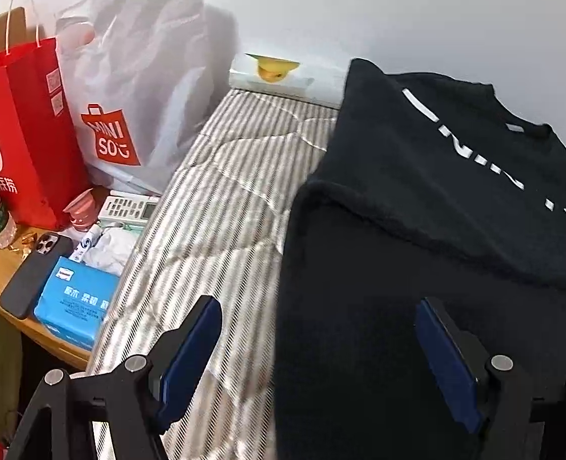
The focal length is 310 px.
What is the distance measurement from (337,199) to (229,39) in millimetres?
314

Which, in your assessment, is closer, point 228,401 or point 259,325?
point 228,401

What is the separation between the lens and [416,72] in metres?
0.39

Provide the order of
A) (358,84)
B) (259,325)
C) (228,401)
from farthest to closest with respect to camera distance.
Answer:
1. (358,84)
2. (259,325)
3. (228,401)

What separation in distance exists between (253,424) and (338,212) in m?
0.17

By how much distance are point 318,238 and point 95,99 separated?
33.4 centimetres

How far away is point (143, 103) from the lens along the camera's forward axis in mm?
351

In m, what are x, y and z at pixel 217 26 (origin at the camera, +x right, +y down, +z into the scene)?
(-0.104, -0.293, 0.378)

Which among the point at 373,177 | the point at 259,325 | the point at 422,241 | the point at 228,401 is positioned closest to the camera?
the point at 228,401

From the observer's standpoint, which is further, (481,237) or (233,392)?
(481,237)

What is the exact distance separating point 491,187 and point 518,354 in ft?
0.70

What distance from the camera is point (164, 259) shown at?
0.723 ft

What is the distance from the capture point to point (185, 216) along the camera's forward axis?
248 mm

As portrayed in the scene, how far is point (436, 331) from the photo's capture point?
0.286ft

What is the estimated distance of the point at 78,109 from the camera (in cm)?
35.1

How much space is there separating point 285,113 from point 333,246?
214mm

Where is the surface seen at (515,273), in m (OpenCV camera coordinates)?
(0.215, 0.044, 0.231)

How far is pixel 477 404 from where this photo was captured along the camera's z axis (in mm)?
57

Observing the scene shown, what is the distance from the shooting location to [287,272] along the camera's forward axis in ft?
0.69

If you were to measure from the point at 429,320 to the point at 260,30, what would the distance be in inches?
17.03

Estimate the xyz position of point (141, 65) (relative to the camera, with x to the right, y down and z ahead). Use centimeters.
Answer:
(-18.0, -19.6, 31.6)

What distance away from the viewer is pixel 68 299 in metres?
0.29

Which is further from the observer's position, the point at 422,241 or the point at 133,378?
the point at 422,241
